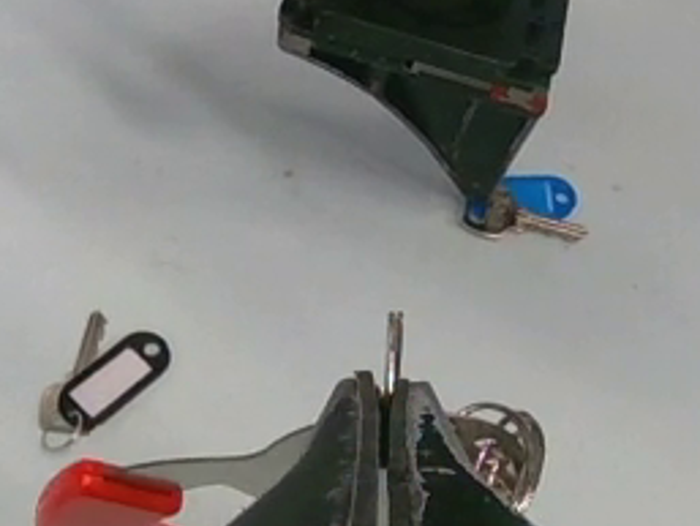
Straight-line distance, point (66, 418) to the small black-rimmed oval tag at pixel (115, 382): 2 cm.
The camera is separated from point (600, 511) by 39 cm.
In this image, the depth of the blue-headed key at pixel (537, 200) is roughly 46 cm.
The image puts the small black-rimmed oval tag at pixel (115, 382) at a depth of 41 cm.
